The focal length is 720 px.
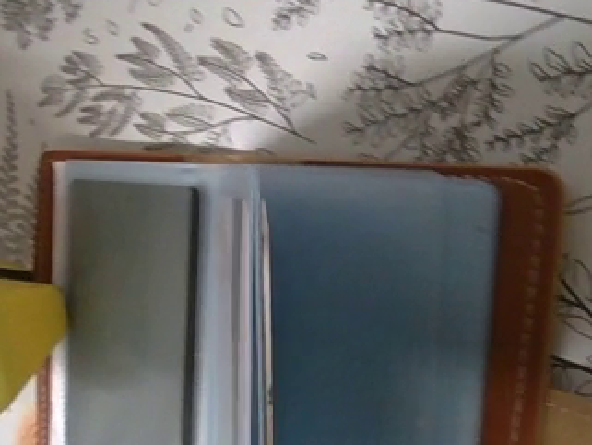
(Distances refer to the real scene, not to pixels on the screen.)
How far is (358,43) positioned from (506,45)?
34 mm

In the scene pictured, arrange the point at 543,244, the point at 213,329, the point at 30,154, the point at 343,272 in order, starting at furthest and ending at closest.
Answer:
the point at 30,154 > the point at 213,329 > the point at 343,272 > the point at 543,244

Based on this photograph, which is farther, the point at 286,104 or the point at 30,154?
the point at 30,154

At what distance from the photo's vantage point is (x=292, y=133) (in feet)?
0.58

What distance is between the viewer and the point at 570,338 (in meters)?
0.14

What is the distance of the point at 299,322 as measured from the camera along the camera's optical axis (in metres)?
0.16

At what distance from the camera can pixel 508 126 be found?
146 millimetres

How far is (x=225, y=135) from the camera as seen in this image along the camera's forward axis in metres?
0.19

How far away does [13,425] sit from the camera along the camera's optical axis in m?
0.25

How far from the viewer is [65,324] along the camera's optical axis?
0.705 ft

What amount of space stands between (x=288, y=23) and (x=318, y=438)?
9.8 centimetres

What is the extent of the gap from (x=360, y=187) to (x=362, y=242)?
1.2cm

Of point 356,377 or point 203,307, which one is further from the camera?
point 203,307

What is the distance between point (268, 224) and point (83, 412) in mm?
95

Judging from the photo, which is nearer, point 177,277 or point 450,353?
point 450,353

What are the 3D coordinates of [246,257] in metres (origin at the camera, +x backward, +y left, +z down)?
(-0.170, 0.012, 0.008)

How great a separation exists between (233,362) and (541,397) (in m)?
0.07

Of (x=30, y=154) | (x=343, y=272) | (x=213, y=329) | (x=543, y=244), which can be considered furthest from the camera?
(x=30, y=154)

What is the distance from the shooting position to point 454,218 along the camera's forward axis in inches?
5.59

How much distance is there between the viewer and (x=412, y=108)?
158 mm

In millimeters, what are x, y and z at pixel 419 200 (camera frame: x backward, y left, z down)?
(-146, -25, -4)

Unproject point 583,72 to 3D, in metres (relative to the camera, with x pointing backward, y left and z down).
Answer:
(-0.137, -0.053, -0.028)

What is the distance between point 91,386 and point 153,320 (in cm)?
3.9
